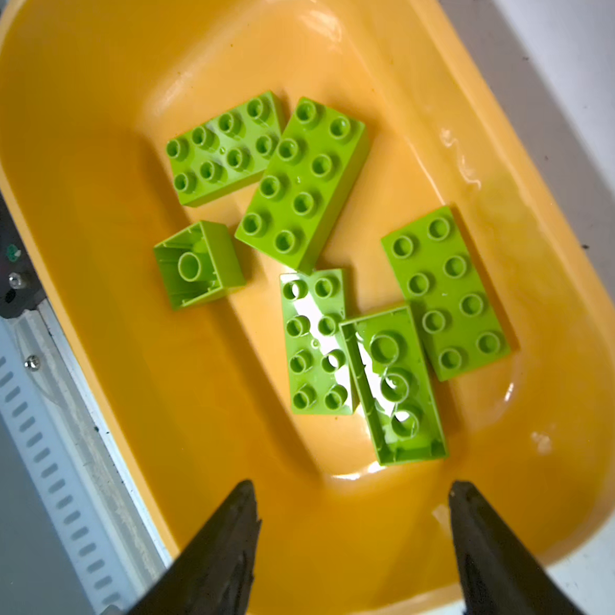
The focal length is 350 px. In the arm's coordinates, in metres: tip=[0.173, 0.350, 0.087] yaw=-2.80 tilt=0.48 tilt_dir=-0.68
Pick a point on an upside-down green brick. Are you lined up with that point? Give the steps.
Upside-down green brick: at (400, 384)
Where the gripper would land: (383, 414)
Offset right in the picture: about 0.007 m
Offset up in the picture: about 0.013 m
Picture right, in the arm's axes = (cos(yaw), sin(yaw)) = (cos(-2.80), sin(-2.80)) = (-0.942, -0.335)
Picture up, in the arm's axes = (-sin(yaw), cos(yaw)) = (0.335, -0.942)
Move = offset right * picture right + offset up * picture up = 0.007 * (-0.942, -0.335) + 0.013 * (0.335, -0.942) = (-0.002, -0.015) m
New position = tip + move = (0.173, 0.350) + (-0.002, -0.015) = (0.171, 0.335) m
Distance to move = sqrt((-0.002)^2 + (-0.015)^2) = 0.015 m
Lined up (within 0.02 m)? 0.015 < 0.02, so yes
